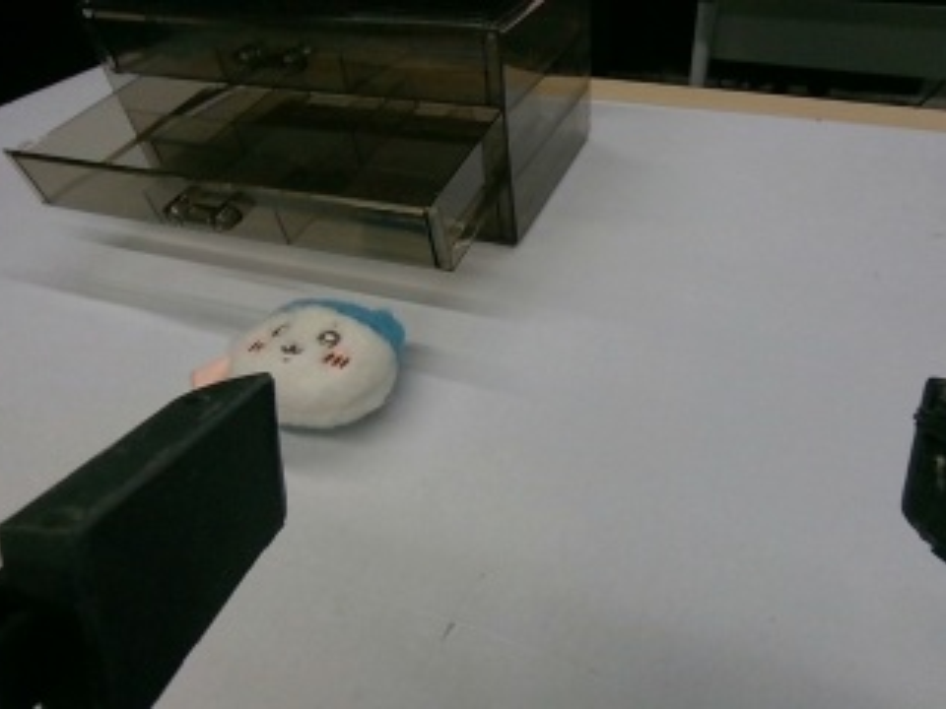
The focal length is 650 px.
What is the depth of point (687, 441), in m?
0.229
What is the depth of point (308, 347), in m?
0.227
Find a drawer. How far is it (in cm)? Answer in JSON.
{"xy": [359, 175], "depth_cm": 31.6}
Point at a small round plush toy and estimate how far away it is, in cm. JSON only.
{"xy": [323, 347], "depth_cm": 22.7}
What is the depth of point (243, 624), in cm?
18.7
